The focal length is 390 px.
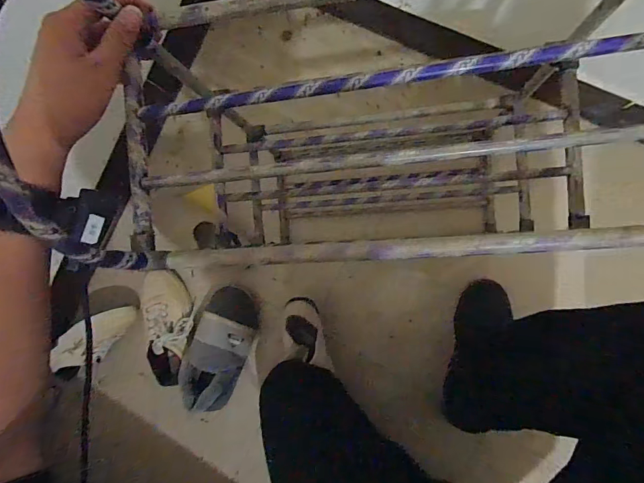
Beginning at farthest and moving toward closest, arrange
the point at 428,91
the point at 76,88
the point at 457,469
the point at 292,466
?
1. the point at 428,91
2. the point at 457,469
3. the point at 292,466
4. the point at 76,88

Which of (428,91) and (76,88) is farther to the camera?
(428,91)

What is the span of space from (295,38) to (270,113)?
0.550 feet

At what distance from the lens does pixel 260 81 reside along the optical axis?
86.7 cm

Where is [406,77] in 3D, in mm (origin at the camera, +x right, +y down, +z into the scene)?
(65, -127, 306)

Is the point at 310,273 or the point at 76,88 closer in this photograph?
the point at 76,88

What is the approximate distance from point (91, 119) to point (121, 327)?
600 millimetres

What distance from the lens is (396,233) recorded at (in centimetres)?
83.5

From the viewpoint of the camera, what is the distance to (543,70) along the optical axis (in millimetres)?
518

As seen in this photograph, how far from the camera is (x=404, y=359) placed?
31.67 inches

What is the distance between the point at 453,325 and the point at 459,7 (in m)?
0.577

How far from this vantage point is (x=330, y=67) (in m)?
0.866

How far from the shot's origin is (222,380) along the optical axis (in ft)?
2.536

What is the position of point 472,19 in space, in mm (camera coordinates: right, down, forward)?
(251, -371, 666)

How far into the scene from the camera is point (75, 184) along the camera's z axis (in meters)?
0.328

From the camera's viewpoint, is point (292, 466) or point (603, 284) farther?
point (603, 284)

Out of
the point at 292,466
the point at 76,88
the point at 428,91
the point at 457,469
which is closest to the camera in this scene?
the point at 76,88

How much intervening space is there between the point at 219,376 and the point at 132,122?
1.869ft

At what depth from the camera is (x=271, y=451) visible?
65.9 cm

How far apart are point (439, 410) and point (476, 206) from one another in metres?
0.403

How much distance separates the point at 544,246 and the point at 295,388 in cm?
54.7

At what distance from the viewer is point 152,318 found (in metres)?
0.798

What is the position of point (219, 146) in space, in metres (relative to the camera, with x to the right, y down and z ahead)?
(-0.137, -0.126, 0.516)
